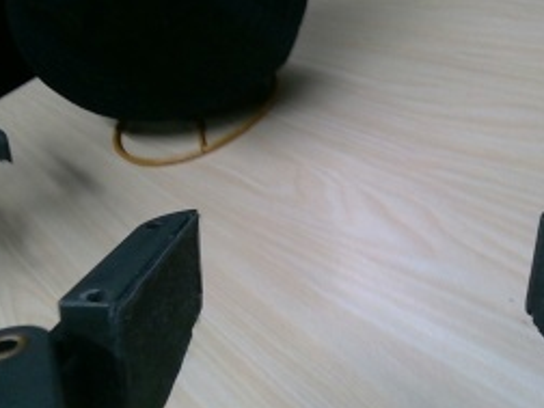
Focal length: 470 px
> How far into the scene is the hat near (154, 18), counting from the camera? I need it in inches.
I'd say 12.2 inches.
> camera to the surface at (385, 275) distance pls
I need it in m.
0.242 metres or so.
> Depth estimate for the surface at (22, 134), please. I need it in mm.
Somewhere near 523 millimetres.
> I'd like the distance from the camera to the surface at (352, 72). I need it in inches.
Looks like 15.6 inches.
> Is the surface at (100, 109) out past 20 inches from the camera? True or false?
false
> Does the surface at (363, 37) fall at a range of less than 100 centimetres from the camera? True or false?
true
